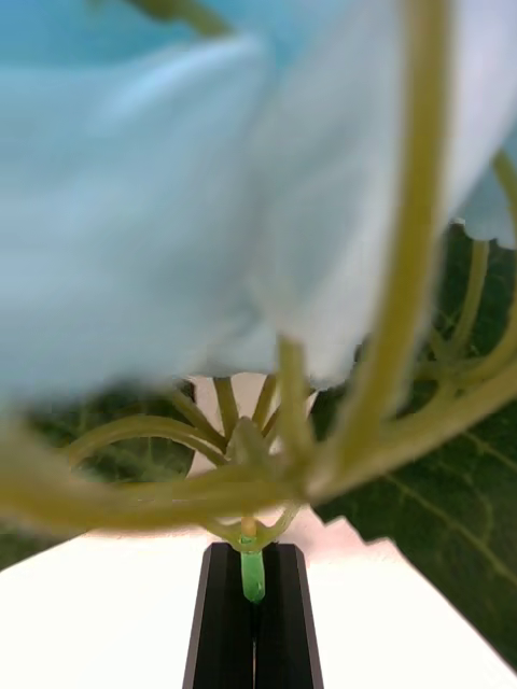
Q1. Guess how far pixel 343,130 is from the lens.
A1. 8.8 centimetres.

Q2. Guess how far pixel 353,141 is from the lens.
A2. 8.8 centimetres.

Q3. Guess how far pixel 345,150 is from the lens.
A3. 8.9 centimetres.

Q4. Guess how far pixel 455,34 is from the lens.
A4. 8.2 centimetres.

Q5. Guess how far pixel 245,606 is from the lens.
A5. 10.7 centimetres.

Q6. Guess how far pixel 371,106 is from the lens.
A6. 8.6 centimetres.

